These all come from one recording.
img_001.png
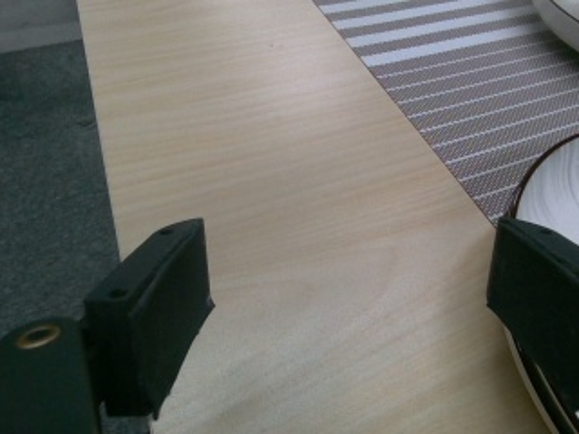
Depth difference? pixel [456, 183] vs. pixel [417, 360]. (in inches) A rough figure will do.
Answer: My estimate is 2 inches.
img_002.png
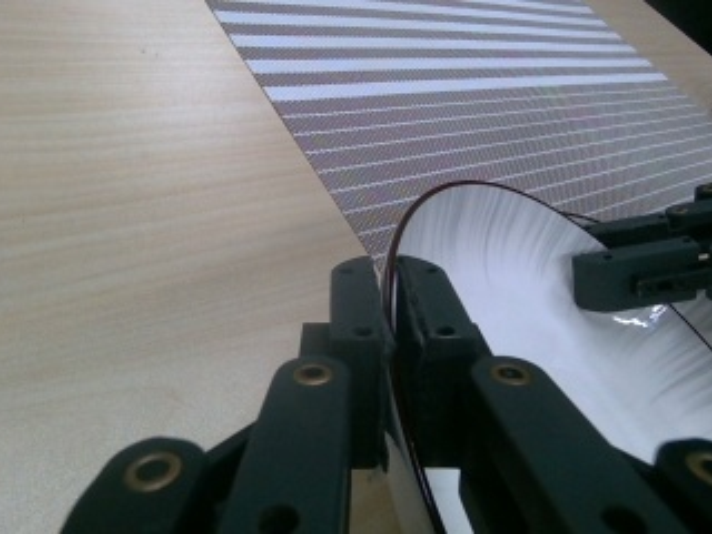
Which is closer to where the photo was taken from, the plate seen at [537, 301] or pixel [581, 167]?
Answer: the plate seen at [537, 301]
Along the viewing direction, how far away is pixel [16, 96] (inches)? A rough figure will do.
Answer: Depth: 7 inches.
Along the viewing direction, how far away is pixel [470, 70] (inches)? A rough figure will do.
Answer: 14 inches from the camera.
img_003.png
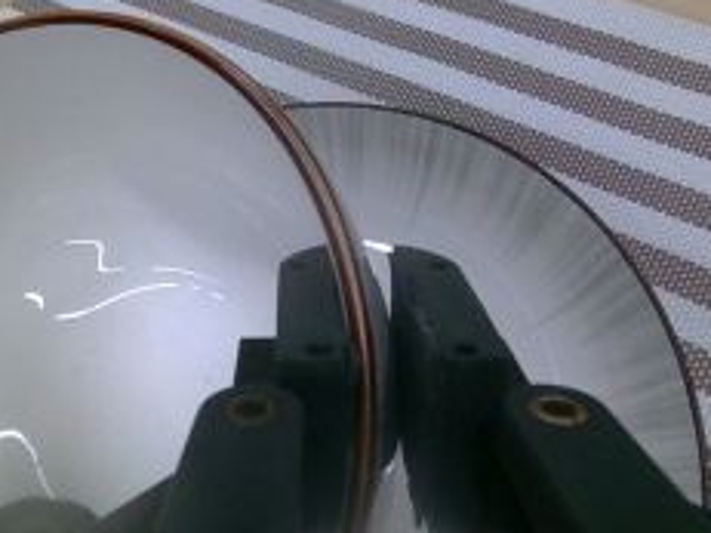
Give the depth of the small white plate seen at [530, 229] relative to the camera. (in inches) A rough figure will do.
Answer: Looks like 7 inches.
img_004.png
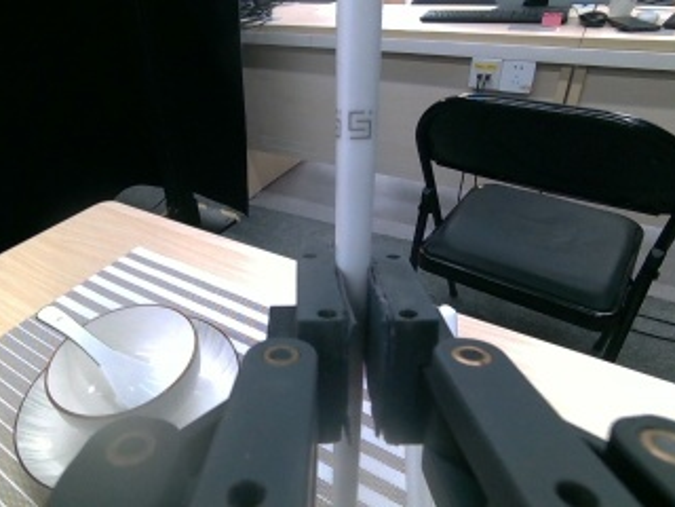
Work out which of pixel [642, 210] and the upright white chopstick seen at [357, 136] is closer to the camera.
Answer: That's the upright white chopstick seen at [357, 136].
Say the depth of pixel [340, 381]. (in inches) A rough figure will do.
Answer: Around 3 inches.
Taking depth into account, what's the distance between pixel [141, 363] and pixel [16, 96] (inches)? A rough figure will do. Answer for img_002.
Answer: 5 inches
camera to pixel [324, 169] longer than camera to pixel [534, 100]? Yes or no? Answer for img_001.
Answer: no
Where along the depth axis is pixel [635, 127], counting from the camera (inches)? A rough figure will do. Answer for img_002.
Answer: Looks like 16 inches.
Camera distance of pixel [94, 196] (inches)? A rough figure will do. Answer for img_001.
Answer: About 40 inches.
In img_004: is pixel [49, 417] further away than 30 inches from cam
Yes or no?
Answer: no
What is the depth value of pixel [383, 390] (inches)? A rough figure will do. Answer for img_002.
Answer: About 3 inches.
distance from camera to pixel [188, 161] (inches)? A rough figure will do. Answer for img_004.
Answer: 66 inches, roughly.
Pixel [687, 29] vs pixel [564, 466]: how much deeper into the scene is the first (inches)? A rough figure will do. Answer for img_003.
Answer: 7 inches, approximately.
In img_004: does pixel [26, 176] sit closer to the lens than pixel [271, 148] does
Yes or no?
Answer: yes
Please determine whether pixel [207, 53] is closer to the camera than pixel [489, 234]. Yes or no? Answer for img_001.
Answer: no
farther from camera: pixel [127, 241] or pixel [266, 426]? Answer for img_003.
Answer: pixel [127, 241]
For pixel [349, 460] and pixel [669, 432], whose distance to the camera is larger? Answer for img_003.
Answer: I'd go with pixel [669, 432].
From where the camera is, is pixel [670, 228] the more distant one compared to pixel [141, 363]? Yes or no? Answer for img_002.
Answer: yes
